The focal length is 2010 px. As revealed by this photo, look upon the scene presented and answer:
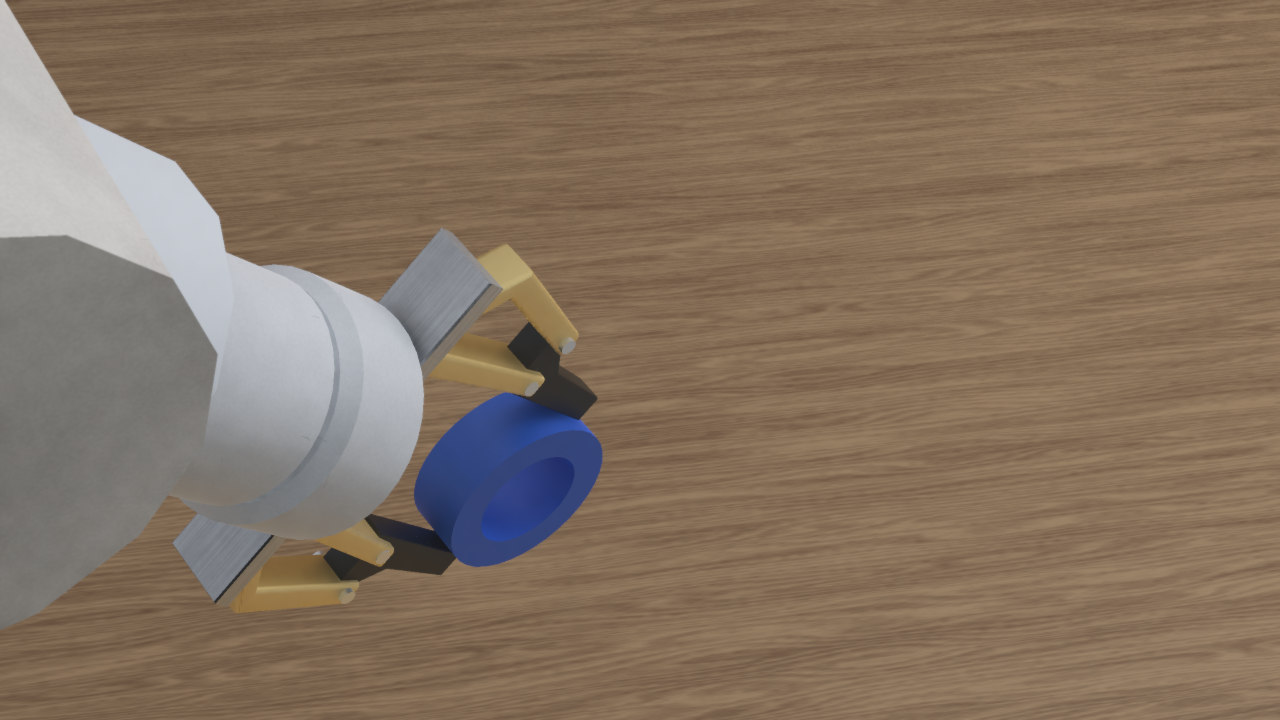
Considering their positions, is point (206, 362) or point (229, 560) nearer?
point (206, 362)

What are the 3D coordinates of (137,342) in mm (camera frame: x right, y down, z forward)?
(-84, -3, 337)

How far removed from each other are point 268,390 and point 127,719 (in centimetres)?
127.3

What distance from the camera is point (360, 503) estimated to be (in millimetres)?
473

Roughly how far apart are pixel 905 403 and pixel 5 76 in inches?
62.55

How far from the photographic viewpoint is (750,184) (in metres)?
2.046

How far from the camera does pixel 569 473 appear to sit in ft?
1.890

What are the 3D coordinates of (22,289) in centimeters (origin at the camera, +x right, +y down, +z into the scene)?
(-9.6, -1.1, 31.3)

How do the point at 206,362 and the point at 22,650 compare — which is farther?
the point at 22,650

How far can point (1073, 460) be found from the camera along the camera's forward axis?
1859 millimetres

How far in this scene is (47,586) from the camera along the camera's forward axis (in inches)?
14.69

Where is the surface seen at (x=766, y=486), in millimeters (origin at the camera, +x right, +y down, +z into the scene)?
(114, 114, 1816)

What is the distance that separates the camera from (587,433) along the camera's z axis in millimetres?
563

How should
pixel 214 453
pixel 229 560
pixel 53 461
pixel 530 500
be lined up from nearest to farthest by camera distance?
pixel 53 461
pixel 214 453
pixel 229 560
pixel 530 500

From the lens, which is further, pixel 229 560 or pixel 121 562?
pixel 121 562

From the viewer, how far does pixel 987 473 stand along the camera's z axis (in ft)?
6.045

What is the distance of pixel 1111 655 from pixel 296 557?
51.50 inches

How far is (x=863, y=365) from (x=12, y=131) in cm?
161.7

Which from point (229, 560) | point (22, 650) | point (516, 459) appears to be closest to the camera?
point (229, 560)

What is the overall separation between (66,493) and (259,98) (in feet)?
5.784

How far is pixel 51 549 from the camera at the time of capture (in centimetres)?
36.6

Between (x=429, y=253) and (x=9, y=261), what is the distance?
0.627 feet

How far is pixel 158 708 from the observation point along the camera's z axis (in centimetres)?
163.6
